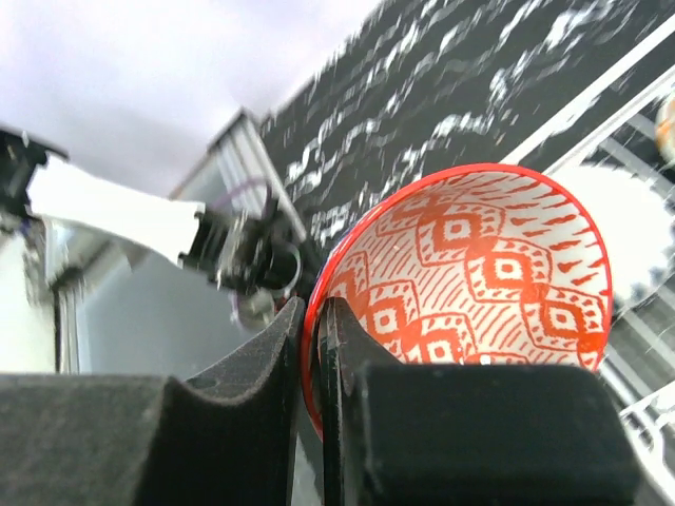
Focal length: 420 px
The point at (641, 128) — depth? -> approx. 35.8 cm
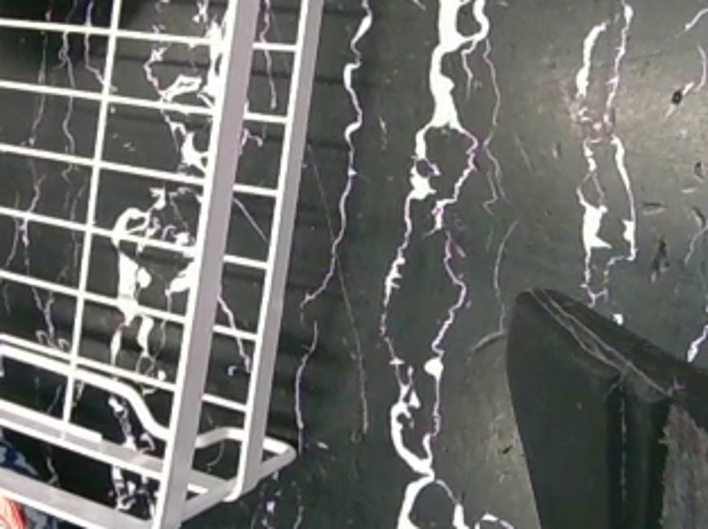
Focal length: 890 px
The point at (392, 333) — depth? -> approx. 35.1 cm
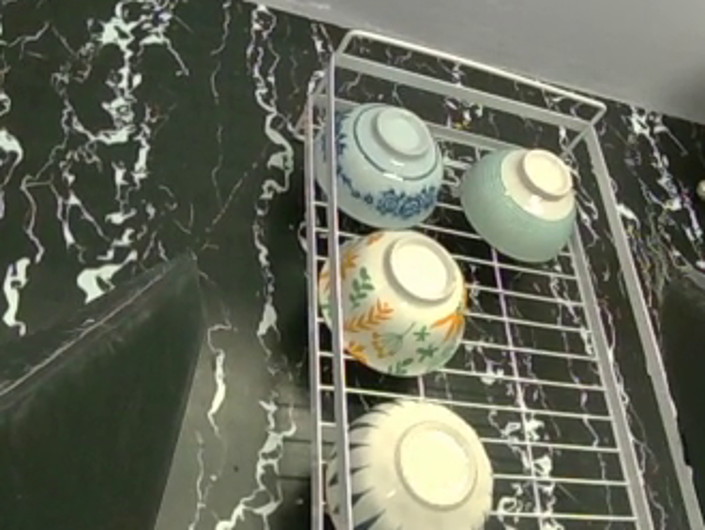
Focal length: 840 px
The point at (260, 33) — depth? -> approx. 81.9 cm
